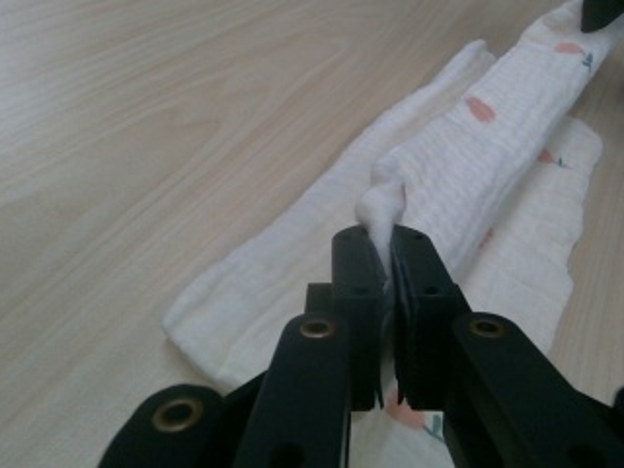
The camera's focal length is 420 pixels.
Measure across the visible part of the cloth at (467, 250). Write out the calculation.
True size ≈ 13.8 cm
Edge pixels: (364, 133), (549, 342)
Apparent size = √((549 - 364)² + (342 - 133)²) = 279 px
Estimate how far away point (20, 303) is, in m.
0.148
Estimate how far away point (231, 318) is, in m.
0.156
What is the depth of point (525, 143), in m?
0.204
